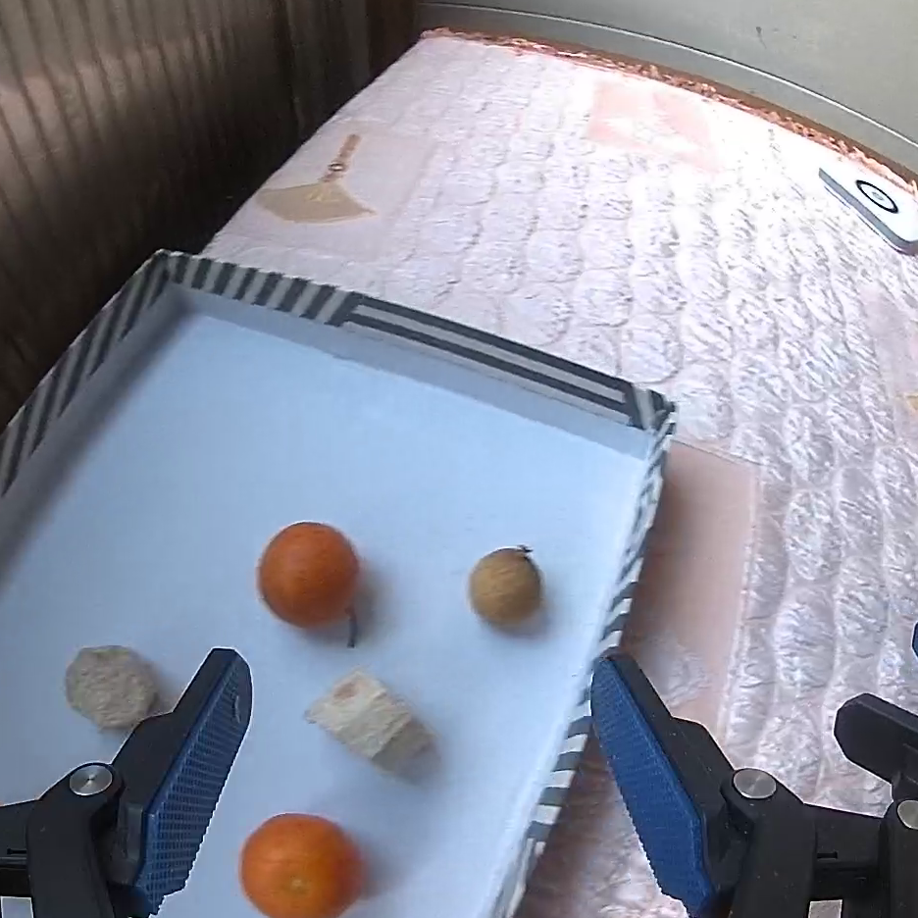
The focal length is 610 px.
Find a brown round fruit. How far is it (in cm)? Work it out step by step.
Position in the image: (503, 586)
Opposite edges: (499, 549), (513, 631)
Size in the image = √((513 - 499)² + (631 - 549)²) = 83 px
Real size ≈ 2.6 cm
Distance = focal length · real size / size in the image = 610 · 2.6 / 83 = 19.1 cm
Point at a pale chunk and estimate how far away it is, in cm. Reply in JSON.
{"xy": [373, 728], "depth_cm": 15.3}
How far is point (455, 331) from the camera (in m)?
0.211
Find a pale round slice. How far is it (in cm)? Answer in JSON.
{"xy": [108, 682], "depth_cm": 16.6}
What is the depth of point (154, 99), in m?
0.331
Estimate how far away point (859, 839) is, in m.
0.060
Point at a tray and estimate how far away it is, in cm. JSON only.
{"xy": [506, 366], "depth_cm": 21.4}
